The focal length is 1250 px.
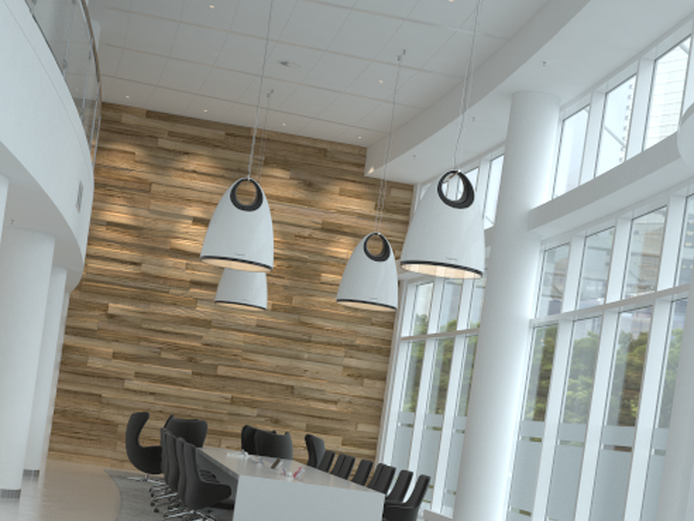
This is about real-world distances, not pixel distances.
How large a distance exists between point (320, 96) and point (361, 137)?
2590 millimetres

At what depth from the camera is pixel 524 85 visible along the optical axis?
17035 mm

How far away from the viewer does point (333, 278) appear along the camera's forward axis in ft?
78.9

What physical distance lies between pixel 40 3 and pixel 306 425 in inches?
561

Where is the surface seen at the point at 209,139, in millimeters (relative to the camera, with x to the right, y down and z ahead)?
(-2590, -2243, 24038)

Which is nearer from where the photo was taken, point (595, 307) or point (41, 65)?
point (41, 65)

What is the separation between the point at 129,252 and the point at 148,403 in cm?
284

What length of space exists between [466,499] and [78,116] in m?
7.21

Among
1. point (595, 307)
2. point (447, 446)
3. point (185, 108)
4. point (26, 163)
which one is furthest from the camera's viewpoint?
point (185, 108)

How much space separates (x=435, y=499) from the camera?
20.5m

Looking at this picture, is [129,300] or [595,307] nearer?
[595,307]

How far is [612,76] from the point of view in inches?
626

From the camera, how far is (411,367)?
23445 millimetres

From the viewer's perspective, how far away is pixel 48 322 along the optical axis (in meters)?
18.2

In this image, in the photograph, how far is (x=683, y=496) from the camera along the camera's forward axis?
7551mm

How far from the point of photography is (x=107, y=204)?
23.6 meters

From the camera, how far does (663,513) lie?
9598 millimetres

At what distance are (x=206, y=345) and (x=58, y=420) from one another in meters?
3.09

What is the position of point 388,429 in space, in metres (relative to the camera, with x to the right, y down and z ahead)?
(0.79, 3.21, 23.61)

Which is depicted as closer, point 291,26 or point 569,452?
point 569,452

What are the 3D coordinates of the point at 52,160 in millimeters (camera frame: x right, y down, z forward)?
(-2725, -912, 11796)

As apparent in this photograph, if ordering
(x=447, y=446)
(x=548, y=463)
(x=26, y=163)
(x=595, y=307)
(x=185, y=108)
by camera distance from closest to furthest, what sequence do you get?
(x=26, y=163), (x=595, y=307), (x=548, y=463), (x=447, y=446), (x=185, y=108)

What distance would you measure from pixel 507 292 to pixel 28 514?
7.19 metres
